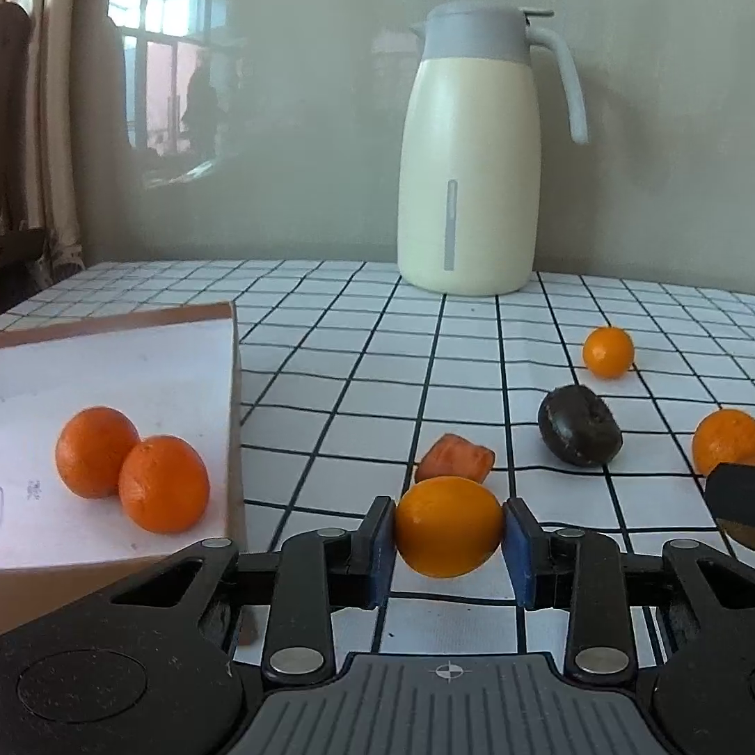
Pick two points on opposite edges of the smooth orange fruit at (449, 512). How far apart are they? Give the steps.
Actual size ≈ 2.8 cm
Opposite edges: (449, 476), (449, 577)
Size in pixels = 577 − 476 = 101 px
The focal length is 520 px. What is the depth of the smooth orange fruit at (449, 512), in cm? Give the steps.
Distance = focal length × actual size ÷ size in pixels = 520 × 2.8 ÷ 101 = 14.4 cm
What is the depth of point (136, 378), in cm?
28.6
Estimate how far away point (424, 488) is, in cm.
14.2
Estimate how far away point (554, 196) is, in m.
0.553
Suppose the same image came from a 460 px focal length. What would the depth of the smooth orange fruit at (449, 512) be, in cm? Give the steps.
Distance = focal length × actual size ÷ size in pixels = 460 × 2.8 ÷ 101 = 12.8 cm
